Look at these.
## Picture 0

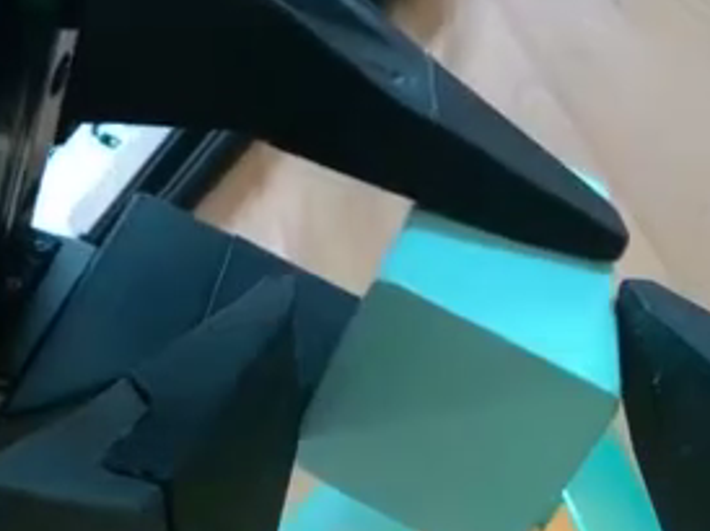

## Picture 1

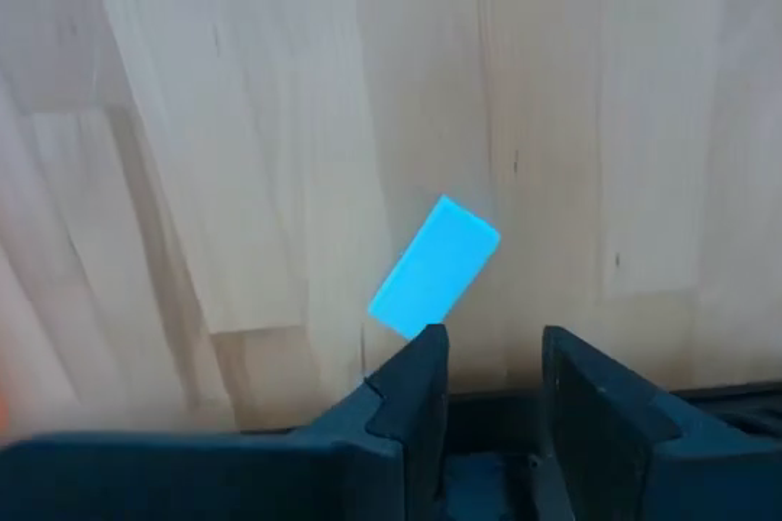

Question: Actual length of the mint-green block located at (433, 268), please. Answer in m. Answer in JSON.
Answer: {"value_m": 0.064}

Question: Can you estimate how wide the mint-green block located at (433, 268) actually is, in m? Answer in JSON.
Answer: {"value_m": 0.032}

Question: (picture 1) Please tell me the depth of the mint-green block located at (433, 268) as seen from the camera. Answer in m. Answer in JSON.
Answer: {"value_m": 0.208}

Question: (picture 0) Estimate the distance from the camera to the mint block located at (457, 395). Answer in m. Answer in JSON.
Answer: {"value_m": 0.101}

